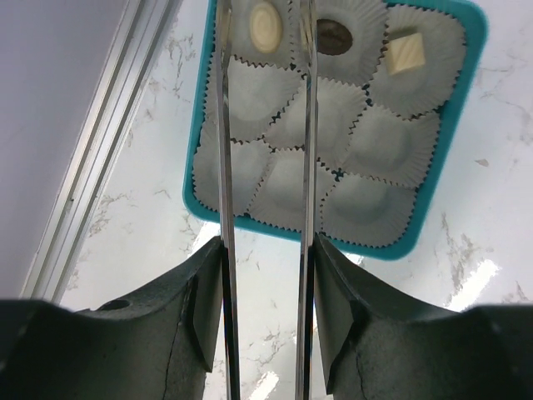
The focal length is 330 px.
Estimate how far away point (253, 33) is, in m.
0.24
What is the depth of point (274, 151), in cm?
26.4
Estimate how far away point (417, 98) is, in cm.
24.9
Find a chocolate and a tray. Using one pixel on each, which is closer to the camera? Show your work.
Chocolate: pixel (334, 37), depth ≈ 24.2 cm
Tray: pixel (469, 14), depth ≈ 20.6 cm
Comparison: 20.6 < 24.2
Closer: tray
